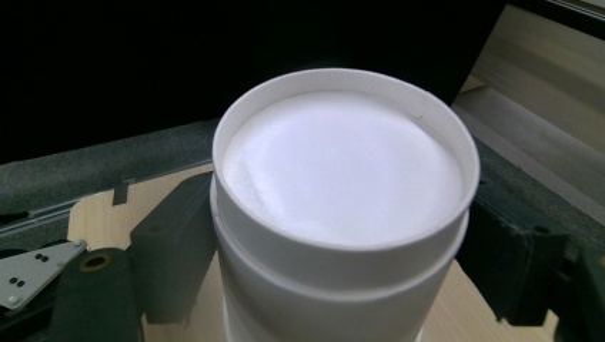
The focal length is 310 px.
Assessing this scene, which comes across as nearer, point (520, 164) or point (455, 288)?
point (455, 288)

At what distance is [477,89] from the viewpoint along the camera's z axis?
1.878m

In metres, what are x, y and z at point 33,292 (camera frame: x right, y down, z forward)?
(-0.204, 0.093, 0.235)

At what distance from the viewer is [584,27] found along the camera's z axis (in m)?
0.791

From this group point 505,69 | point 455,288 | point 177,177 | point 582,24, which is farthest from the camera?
point 505,69

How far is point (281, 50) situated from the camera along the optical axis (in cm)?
101.0

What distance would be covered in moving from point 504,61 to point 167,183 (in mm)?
1494

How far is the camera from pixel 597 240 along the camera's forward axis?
122.7 cm

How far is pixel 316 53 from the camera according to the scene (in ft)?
3.366

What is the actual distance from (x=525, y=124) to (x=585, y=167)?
1.115 ft

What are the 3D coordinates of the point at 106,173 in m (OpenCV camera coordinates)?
(-0.916, 0.012, 1.444)

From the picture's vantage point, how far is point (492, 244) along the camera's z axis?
0.076 meters

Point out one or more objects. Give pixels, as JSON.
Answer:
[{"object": "top cup", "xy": [343, 177]}]

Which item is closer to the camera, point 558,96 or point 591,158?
point 558,96

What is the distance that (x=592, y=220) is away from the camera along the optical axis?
1.294 m

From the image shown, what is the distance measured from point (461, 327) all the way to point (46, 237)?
143.5 centimetres

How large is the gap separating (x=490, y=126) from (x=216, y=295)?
5.684 ft

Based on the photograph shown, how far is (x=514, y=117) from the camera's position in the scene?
66.70 inches
